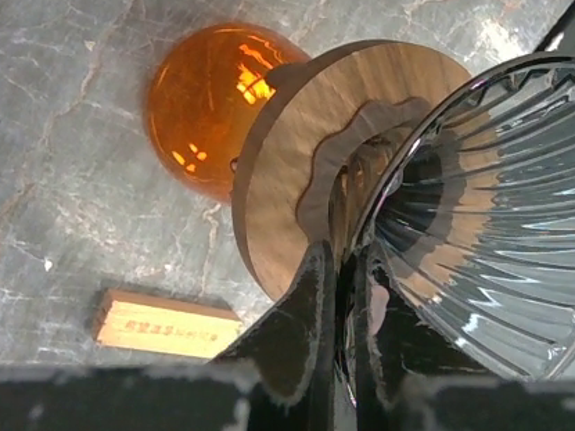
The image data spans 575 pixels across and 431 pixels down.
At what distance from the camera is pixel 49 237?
29.7 cm

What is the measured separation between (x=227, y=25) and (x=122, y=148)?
7.9cm

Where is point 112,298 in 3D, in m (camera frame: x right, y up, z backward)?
(-0.085, -0.040, -0.310)

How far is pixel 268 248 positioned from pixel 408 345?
0.103m

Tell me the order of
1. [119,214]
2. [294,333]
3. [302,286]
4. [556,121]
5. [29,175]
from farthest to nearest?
1. [119,214]
2. [29,175]
3. [556,121]
4. [302,286]
5. [294,333]

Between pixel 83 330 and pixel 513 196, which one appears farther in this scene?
pixel 83 330

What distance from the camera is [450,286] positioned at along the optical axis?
19.6cm

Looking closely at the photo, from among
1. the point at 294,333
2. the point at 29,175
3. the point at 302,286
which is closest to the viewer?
the point at 294,333

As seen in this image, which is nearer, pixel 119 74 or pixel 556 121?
pixel 556 121

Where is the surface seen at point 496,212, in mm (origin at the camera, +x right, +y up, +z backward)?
(69, 1, -192)

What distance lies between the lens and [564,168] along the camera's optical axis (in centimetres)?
17.9

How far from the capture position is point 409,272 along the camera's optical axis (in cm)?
19.8

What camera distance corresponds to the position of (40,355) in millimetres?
317

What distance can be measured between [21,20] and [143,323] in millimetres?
154

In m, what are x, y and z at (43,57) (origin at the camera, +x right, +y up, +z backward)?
(-0.104, 0.069, -0.267)

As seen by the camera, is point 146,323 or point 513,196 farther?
point 146,323

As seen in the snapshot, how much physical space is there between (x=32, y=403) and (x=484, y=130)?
6.50 inches

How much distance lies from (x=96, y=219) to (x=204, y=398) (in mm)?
283

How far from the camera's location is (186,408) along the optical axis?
0.034 m

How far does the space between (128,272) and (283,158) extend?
0.173 meters

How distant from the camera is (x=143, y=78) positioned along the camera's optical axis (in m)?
0.288

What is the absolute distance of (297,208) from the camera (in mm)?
181

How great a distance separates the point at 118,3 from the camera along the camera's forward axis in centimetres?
27.2
